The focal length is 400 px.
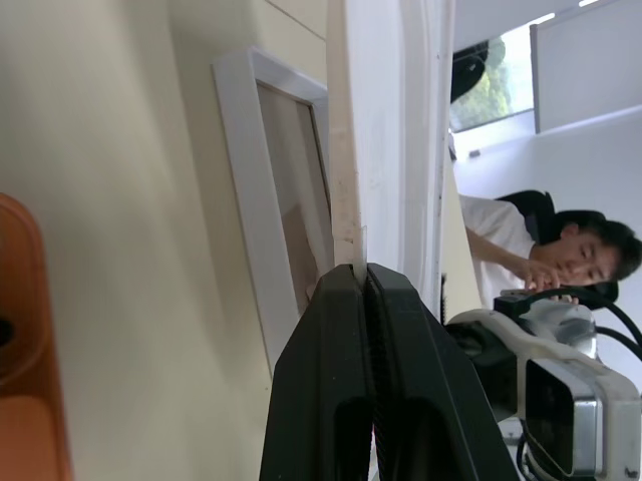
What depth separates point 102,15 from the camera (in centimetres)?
13.6

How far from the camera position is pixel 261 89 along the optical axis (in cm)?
21.3

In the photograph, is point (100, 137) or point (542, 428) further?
point (542, 428)

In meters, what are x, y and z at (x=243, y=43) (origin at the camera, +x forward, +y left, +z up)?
(0.207, 0.041, 0.106)

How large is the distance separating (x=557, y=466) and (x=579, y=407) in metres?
0.035

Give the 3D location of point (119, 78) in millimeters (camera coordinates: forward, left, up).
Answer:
(138, 71, 58)

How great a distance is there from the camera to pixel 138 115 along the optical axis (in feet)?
0.469

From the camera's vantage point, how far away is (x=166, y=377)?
133 millimetres

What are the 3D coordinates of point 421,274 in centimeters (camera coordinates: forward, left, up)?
(16.2, -4.1, -1.3)

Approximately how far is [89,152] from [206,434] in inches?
4.16

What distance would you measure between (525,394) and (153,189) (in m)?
0.199

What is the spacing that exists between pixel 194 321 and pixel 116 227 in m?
0.045

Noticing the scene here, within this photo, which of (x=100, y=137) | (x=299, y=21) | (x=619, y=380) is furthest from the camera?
(x=299, y=21)

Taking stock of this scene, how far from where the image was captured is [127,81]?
0.462ft

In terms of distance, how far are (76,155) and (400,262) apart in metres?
0.116

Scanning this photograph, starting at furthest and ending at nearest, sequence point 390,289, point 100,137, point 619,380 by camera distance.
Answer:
point 619,380, point 100,137, point 390,289

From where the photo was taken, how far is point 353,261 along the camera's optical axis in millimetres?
93

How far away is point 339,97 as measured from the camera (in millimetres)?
92

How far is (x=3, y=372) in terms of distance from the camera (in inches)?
3.41

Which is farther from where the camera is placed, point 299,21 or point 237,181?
point 299,21

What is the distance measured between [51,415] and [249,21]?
0.205 meters

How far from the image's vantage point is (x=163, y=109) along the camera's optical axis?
0.505 feet

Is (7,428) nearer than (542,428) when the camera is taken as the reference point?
Yes
